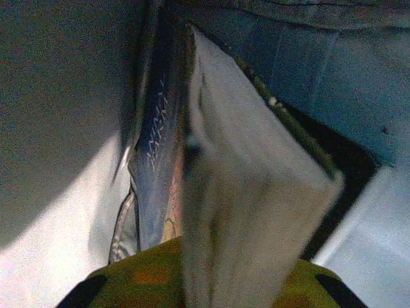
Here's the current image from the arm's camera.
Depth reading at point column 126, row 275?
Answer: ~6.5 centimetres
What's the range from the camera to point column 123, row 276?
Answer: ~6.4 centimetres
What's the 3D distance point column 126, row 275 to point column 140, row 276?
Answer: ~0.4 centimetres
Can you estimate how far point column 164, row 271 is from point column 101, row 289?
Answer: ~1.6 centimetres
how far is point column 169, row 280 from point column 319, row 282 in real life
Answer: ~3.7 centimetres
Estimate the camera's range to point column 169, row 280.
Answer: ~6.2 centimetres
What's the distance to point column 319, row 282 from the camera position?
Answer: ~6.0 centimetres
